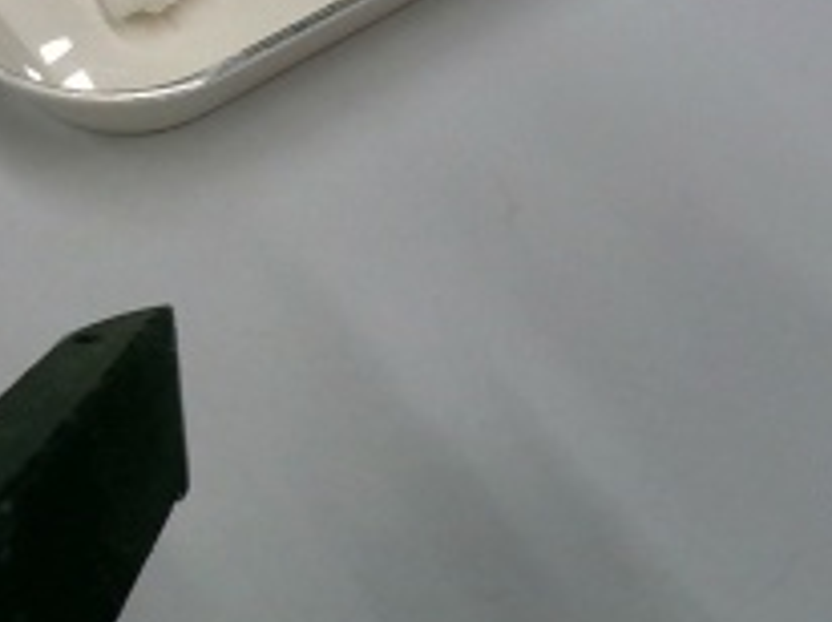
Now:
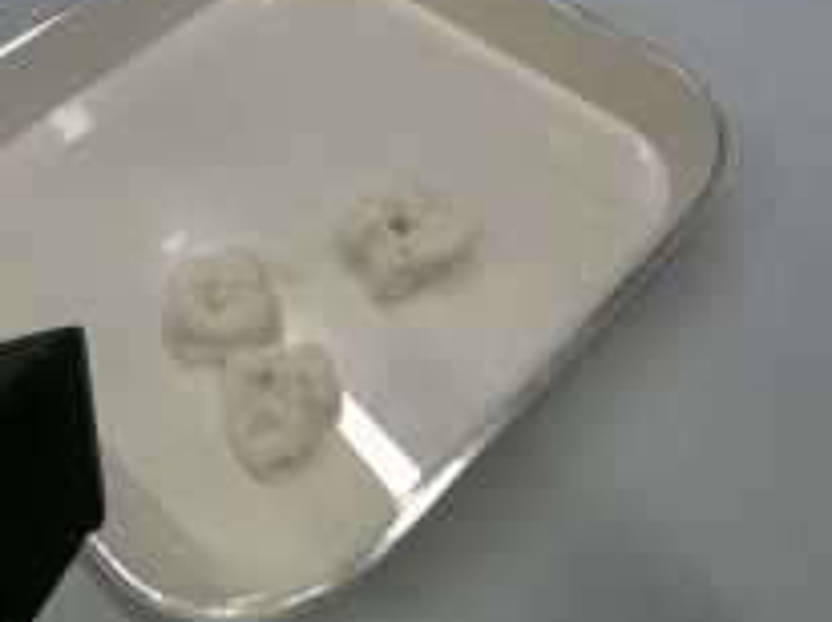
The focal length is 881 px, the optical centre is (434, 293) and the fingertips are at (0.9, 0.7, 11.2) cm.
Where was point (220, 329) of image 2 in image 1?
out of view
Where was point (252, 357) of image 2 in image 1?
out of view
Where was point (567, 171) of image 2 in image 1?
out of view
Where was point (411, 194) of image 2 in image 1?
out of view
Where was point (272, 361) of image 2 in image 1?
out of view
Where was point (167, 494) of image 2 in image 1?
[22, 24]
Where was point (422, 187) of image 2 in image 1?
out of view
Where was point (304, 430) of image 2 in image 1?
out of view
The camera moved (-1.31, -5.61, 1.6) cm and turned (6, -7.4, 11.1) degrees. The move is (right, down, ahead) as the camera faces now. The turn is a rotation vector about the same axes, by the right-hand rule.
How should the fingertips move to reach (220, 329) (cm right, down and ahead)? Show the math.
Same point in image 1: out of view, so can't triangulate
Depth ≈ 16.9 cm
Right of the camera = (x - centre x) × depth / focal length = (220 - 434) × 16.9 / 881 = -4.1 cm
Down from the camera = (y - centre y) × depth / focal length = (329 - 293) × 16.9 / 881 = 0.7 cm
Offset = (right, down, depth) - fingertips = (-4.1, 0.7, 16.9) - (0.9, 0.7, 11.2) = (-5.0, 0.0, 5.7) cm
If I closed now, would that point be between the fingertips? no
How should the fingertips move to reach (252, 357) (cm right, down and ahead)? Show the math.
Same point in image 1: out of view, so can't triangulate
Depth ≈ 16.6 cm
Right of the camera = (x - centre x) × depth / focal length = (252 - 434) × 16.6 / 881 = -3.4 cm
Down from the camera = (y - centre y) × depth / focal length = (357 - 293) × 16.6 / 881 = 1.2 cm
Offset = (right, down, depth) - fingertips = (-3.4, 1.2, 16.6) - (0.9, 0.7, 11.2) = (-4.3, 0.5, 5.4) cm
If I closed now, would that point be between the fingertips? no
